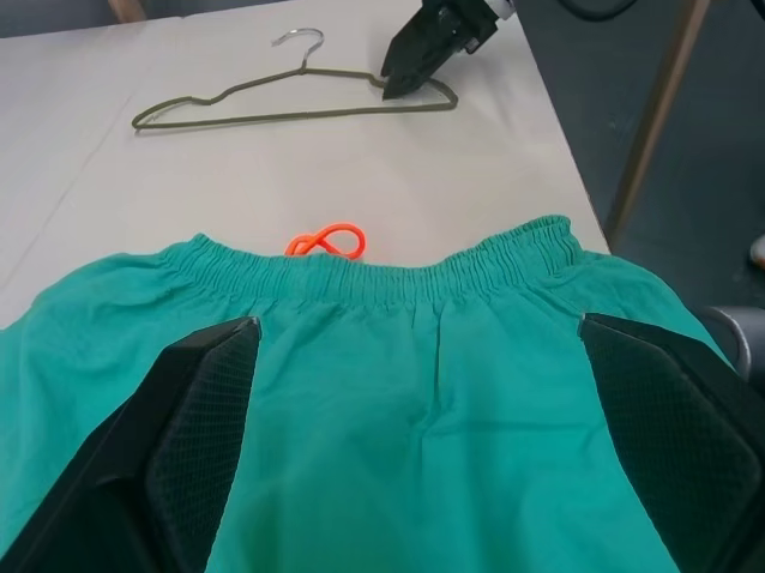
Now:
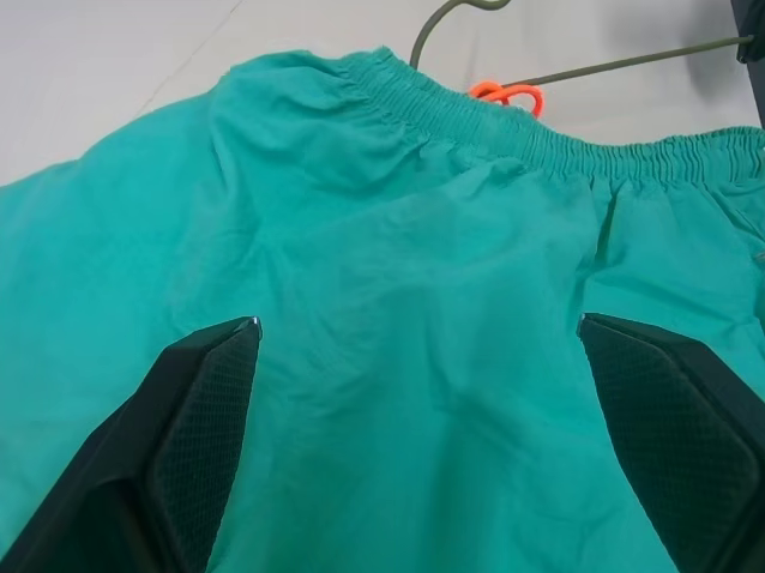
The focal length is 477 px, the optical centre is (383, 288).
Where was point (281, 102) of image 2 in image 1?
[103, 309]
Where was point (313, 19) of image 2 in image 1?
[150, 194]
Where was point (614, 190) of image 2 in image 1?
[438, 312]
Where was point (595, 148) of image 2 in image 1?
[416, 271]
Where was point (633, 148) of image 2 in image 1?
[452, 261]
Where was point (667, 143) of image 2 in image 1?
[481, 249]
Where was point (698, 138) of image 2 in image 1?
[507, 237]
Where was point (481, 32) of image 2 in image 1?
[312, 163]
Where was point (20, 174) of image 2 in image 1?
out of view
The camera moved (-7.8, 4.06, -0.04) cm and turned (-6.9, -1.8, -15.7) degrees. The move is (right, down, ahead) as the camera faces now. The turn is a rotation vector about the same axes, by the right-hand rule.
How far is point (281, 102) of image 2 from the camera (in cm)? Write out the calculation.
Match in image 1: (103, 309)
Lens distortion: small
Corrected for the turn = (103, 309) rotated by (6.9, 1.8, 15.7) degrees = (132, 178)
Disparity in x = 132 − 281 = -149 px
Pixels from centre = 132 − 383 = -251 px
Depth = (focal length × move right − pixels from centre × move ahead) ÷ disparity = (477 × (-7.8) − (-251) × (-0.04)) ÷ (-149) = (-3720.6 − 10.04) ÷ (-149) = -3730.64 ÷ (-149) = 25.0 cm
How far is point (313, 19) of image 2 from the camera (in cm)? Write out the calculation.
Match in image 1: (150, 194)
Lens distortion: small
Corrected for the turn = (150, 194) rotated by (6.9, 1.8, 15.7) degrees = (202, 75)
Disparity in x = 202 − 313 = -111 px
Pixels from centre = 202 − 383 = -181 px
Depth = (focal length × move right − pixels from centre × move ahead) ÷ disparity = (477 × (-7.8) − (-181) × (-0.04)) ÷ (-111) = (-3720.6 − 7.24) ÷ (-111) = -3727.84 ÷ (-111) = 33.6 cm
